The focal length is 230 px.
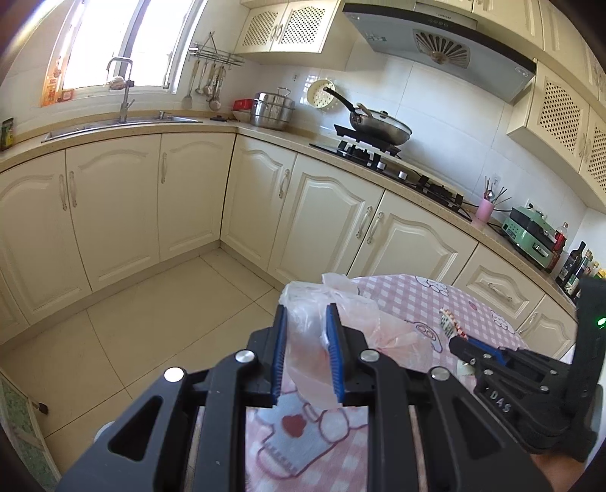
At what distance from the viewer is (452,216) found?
27.24 inches

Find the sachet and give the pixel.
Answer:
(449, 322)

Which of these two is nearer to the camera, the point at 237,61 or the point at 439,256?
the point at 439,256

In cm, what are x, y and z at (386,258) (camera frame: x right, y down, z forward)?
(32.5, 2.4, 88.9)

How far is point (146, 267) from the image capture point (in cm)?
100.7

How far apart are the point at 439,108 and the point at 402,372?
57.39 inches

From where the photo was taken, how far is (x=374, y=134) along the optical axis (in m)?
0.950

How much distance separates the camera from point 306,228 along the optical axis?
1.049m

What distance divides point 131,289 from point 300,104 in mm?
1577

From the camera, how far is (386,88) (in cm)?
109.7

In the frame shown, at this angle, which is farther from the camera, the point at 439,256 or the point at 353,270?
the point at 353,270

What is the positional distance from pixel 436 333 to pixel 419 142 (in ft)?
4.014

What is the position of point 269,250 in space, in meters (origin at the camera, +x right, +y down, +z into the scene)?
(-0.186, -0.013, 1.217)

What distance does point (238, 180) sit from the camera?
3.883 feet

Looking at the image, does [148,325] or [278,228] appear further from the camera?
[278,228]

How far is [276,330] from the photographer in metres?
0.098

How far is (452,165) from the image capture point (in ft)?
3.468

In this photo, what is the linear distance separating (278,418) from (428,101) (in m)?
1.508
